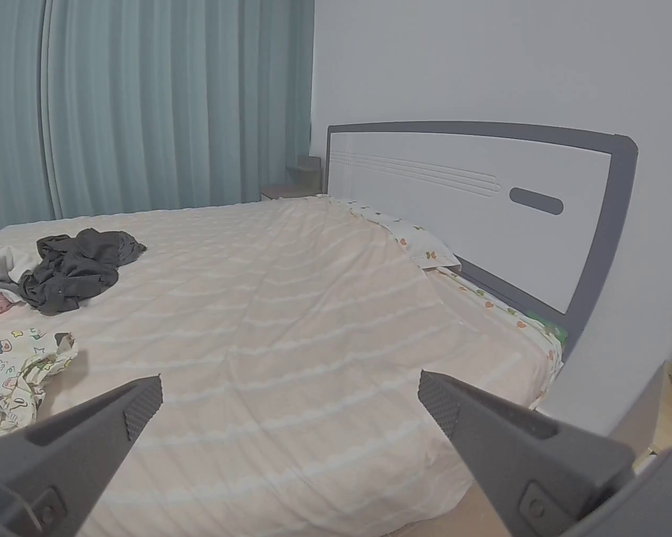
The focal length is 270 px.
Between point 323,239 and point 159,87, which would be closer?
point 323,239

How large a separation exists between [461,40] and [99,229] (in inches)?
63.89

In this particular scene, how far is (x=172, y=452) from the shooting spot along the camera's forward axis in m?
0.276

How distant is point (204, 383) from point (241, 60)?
1.831 meters

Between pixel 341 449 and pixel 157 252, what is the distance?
82.2 cm

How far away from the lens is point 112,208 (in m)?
1.322

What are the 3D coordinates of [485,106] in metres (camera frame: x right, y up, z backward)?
(0.472, 0.470, -0.709)

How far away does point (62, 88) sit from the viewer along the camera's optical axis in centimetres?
86.0

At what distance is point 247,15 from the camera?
1241mm

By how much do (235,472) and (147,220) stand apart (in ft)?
4.039

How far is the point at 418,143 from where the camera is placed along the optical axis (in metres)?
0.969

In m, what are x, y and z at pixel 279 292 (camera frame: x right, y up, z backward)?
(-0.134, -0.060, -0.654)

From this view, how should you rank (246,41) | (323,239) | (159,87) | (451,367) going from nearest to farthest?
(451,367) → (323,239) → (159,87) → (246,41)

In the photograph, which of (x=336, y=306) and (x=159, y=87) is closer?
(x=336, y=306)

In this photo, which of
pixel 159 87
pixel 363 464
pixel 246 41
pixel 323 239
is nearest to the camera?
pixel 363 464

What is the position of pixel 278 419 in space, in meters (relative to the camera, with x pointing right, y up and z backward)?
(-0.072, -0.210, -0.349)

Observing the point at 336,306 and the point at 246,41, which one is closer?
the point at 336,306

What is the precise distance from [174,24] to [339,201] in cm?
147.0

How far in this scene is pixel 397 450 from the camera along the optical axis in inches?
13.57

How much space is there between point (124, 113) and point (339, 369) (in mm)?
1764

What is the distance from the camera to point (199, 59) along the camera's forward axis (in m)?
1.218

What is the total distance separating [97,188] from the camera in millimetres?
1229

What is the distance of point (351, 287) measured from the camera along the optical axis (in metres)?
0.676
